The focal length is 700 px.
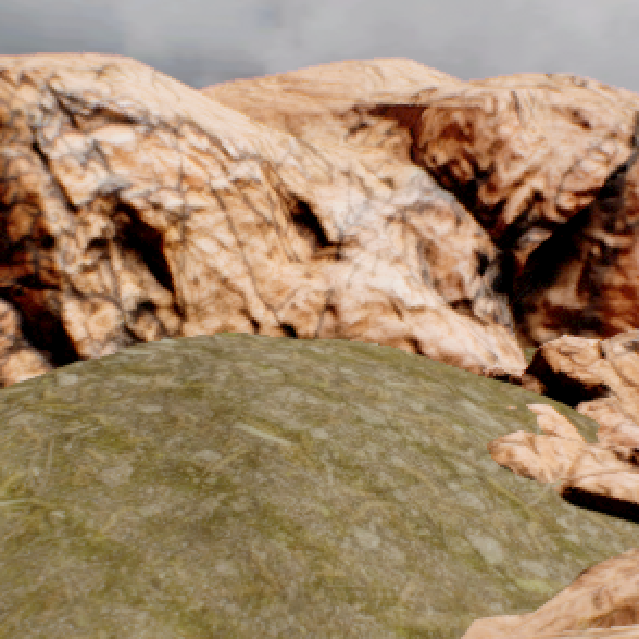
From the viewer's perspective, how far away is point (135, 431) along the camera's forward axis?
20086mm

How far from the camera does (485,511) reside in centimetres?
1764

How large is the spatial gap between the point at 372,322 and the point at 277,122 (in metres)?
19.4

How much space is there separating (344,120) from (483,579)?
34.2m

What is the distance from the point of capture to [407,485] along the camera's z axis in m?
18.1

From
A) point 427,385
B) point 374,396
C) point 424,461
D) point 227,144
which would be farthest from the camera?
point 227,144

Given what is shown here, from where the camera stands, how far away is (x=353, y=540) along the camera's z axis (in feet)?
51.4

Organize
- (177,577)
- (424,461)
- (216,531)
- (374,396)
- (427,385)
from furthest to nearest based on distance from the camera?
(427,385) > (374,396) > (424,461) > (216,531) > (177,577)

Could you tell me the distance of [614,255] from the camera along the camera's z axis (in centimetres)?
3966

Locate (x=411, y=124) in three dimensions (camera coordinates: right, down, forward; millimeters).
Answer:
(5482, -11004, 41307)

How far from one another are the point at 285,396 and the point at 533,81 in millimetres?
33194

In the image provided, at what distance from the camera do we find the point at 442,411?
23.3m

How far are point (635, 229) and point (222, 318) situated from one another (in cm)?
2497

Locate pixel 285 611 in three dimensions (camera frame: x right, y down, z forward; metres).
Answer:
(-0.65, 5.86, 13.41)

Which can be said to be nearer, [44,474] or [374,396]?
[44,474]

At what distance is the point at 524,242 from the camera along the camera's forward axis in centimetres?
3786

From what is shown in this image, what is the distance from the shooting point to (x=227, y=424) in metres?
20.0

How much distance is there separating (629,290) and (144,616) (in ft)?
113

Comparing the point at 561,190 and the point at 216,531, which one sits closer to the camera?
the point at 216,531

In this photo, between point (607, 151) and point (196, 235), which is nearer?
point (196, 235)

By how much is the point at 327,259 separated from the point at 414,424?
14.8 m

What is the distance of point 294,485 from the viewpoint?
1734 cm

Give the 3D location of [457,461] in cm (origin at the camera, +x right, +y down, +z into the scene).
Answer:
(410, 423, 1989)
